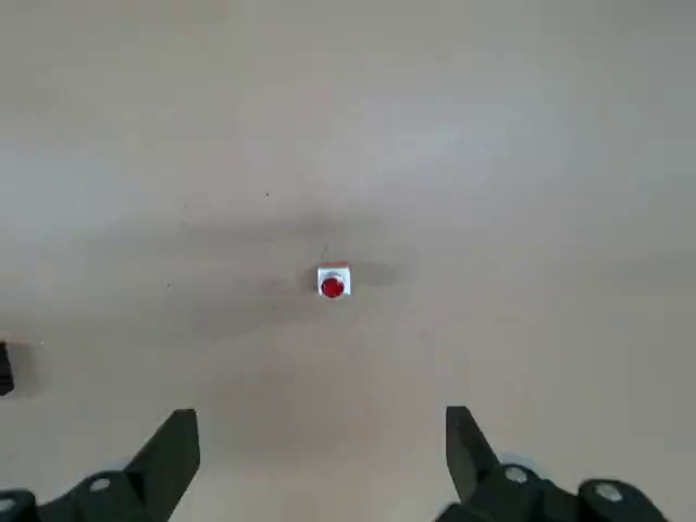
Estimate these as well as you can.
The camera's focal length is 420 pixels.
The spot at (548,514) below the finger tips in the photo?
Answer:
Yes.
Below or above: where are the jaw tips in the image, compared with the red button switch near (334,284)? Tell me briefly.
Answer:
In the image, the jaw tips are below the red button switch near (334,284).
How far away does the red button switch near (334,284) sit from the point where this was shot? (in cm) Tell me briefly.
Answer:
The camera is 49.6 cm from the red button switch near (334,284).
